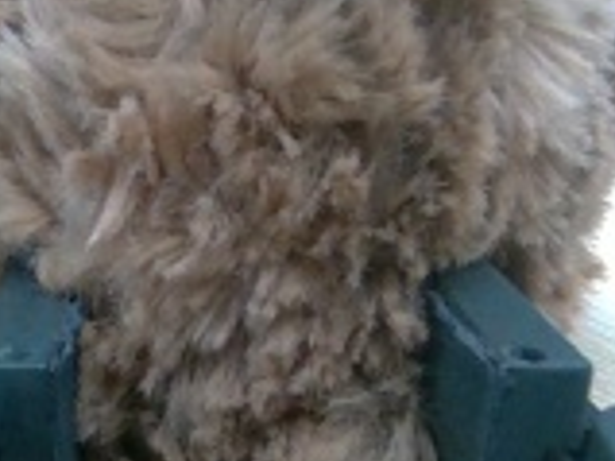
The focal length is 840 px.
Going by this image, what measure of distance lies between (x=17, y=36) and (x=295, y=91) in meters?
0.027

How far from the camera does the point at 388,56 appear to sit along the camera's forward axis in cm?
8.0

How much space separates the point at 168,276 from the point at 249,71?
0.068 ft

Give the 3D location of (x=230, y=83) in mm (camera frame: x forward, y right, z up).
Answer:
(78, -7, 14)

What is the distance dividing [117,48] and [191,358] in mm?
31

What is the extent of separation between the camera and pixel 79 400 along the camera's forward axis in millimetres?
80

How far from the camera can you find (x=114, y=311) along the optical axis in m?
0.080

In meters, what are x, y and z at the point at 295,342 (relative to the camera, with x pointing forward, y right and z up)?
(0.083, -0.001, -0.011)

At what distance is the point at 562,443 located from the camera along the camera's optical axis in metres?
0.076

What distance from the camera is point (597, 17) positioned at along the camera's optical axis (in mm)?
89

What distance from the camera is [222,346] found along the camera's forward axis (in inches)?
3.22

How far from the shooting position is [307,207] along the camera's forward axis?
3.21 inches

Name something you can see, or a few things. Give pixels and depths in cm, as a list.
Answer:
- brown plush bear (257, 125): 7.9 cm

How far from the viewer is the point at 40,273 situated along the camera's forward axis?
0.266 feet
